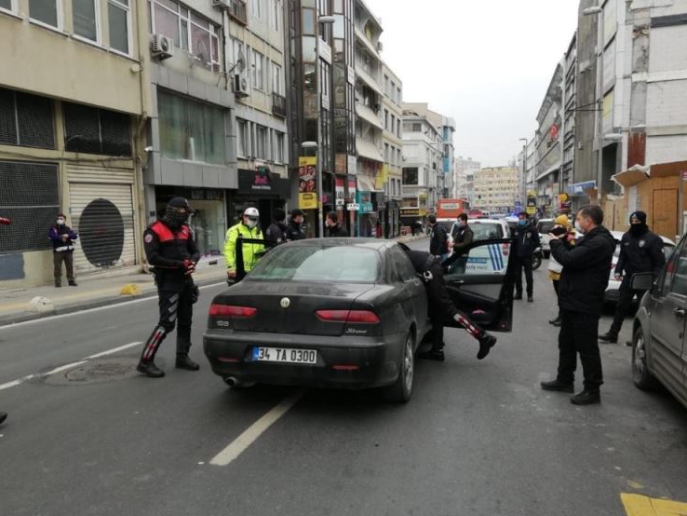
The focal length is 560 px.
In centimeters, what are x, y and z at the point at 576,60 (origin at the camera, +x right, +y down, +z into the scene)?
(2035, -1726, 4911)

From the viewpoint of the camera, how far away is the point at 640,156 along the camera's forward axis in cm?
2855

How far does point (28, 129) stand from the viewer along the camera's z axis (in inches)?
575

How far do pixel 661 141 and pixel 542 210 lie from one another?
150ft

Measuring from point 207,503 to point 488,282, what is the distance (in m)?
4.57

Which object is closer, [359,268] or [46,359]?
[359,268]

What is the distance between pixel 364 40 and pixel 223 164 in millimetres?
28279

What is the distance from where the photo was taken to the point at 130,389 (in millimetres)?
5479

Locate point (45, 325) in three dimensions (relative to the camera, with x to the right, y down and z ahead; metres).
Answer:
(-5.15, 1.17, 9.67)

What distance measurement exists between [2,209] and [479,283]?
1244 centimetres

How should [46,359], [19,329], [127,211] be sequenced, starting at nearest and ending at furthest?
[46,359], [19,329], [127,211]

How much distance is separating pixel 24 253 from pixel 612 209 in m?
25.2

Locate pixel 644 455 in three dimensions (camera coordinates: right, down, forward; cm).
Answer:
(215, 141, 397)

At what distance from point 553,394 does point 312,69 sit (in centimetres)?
3110

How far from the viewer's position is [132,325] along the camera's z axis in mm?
9312

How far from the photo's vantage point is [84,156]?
1641cm

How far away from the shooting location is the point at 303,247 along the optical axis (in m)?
5.57

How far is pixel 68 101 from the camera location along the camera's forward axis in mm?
15729

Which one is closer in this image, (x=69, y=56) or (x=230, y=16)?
(x=69, y=56)

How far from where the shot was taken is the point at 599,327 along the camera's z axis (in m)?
9.05

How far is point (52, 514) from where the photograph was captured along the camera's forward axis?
10.2ft

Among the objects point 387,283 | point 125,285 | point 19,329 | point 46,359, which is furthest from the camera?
point 125,285
